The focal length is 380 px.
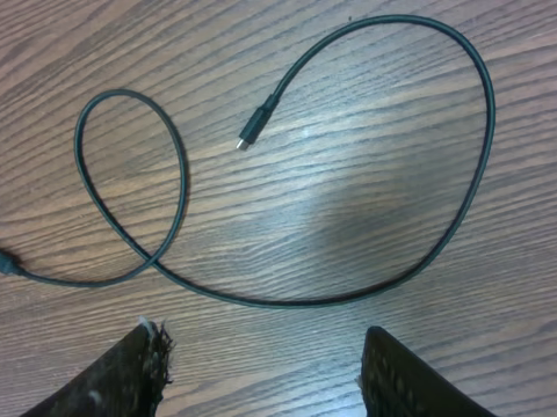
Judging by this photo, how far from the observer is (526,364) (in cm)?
23.7

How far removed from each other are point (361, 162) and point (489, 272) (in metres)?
0.10

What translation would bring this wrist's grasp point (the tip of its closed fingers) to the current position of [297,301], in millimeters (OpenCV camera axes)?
(16, 30, 164)

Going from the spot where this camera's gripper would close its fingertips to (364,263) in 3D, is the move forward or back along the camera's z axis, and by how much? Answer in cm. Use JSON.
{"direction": "forward", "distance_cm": 15.3}

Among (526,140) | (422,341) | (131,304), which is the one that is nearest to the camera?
(526,140)

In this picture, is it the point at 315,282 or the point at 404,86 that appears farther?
the point at 315,282

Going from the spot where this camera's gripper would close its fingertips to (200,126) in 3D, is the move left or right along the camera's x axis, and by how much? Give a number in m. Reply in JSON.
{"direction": "left", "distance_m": 0.051}

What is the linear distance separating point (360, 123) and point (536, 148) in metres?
0.10

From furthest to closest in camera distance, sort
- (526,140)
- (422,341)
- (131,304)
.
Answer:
(131,304), (422,341), (526,140)

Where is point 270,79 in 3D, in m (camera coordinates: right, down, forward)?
(-0.005, -0.084, 0.245)

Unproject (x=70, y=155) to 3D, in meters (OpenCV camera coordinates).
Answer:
(-0.157, -0.040, 0.278)

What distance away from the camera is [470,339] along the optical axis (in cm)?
24.1

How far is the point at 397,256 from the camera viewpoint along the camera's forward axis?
24.3cm

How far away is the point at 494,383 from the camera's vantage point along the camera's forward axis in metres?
0.24

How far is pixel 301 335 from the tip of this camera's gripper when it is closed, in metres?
0.18

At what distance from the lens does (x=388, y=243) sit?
24.4 centimetres

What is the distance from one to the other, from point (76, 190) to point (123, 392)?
9.97 inches

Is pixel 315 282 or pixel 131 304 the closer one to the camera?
pixel 315 282

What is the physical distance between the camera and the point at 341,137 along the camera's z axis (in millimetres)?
241

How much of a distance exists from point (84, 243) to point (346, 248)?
0.20m

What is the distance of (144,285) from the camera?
0.914 ft

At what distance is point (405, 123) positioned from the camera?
0.23m

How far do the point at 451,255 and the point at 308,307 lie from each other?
0.10 meters

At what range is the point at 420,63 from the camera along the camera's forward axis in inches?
8.99

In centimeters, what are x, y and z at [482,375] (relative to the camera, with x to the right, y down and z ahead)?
(13.0, 10.7, 24.2)

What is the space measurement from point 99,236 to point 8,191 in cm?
8.6

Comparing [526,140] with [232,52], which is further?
[232,52]
